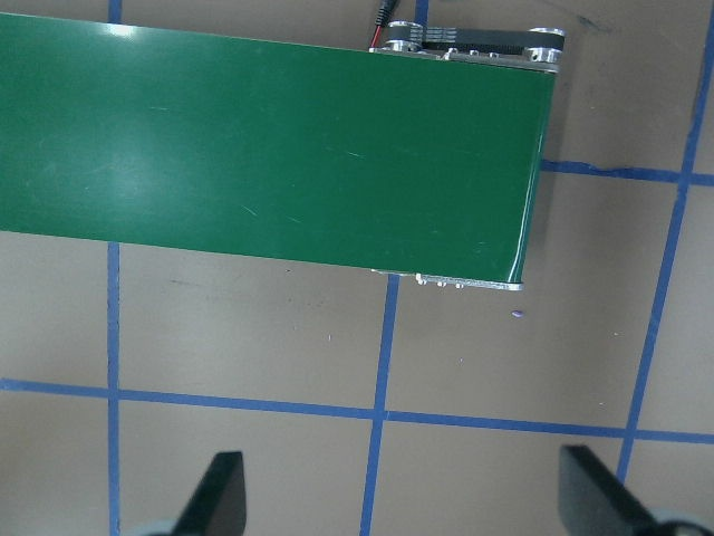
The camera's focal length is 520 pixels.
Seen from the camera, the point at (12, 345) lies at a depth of 46.2 cm.
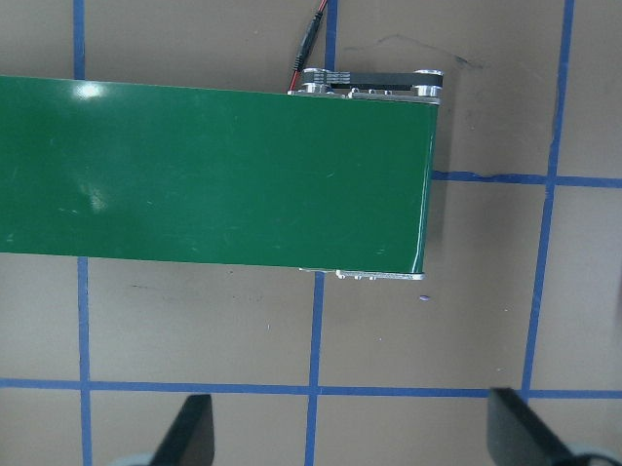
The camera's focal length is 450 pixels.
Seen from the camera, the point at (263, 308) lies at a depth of 47.8 cm.
